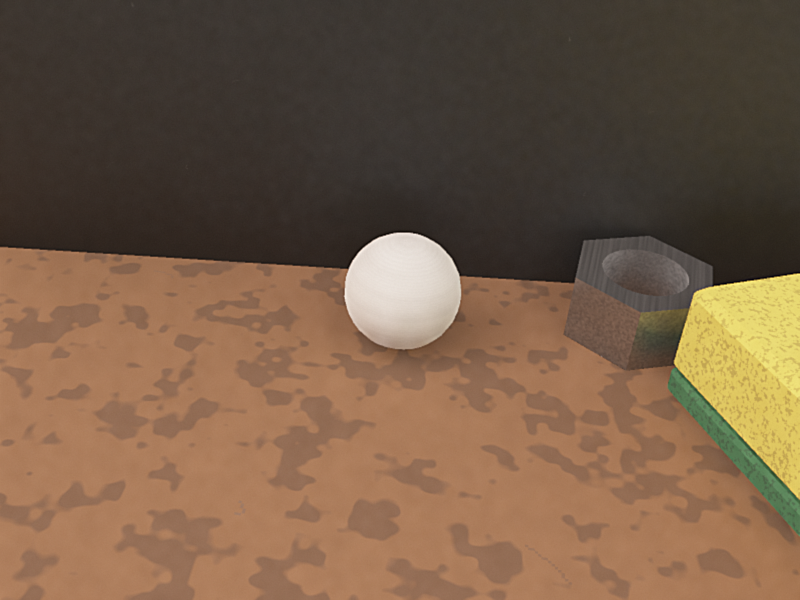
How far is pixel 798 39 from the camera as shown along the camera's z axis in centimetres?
24.1

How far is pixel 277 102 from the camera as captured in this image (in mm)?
247

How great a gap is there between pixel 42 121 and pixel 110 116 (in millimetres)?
16

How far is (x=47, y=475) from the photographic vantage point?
20.2 centimetres

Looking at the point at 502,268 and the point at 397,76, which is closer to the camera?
the point at 397,76

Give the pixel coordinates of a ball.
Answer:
(402, 291)

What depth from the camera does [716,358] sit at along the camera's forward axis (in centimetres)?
22.2

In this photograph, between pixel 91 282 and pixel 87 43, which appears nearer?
pixel 87 43

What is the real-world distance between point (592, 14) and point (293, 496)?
12.6 centimetres

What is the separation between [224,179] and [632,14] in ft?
0.343

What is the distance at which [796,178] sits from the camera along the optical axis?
0.261 meters

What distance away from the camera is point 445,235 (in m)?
0.268

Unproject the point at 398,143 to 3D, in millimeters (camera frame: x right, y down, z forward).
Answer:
(0, -38, 253)

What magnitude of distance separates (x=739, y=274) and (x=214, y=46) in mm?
147

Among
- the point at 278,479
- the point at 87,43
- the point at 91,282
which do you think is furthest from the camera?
the point at 91,282

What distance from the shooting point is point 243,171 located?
0.257 metres

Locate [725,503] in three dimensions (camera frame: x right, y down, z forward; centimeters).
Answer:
(6.6, 4.1, 21.2)

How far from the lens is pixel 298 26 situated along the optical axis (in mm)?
237
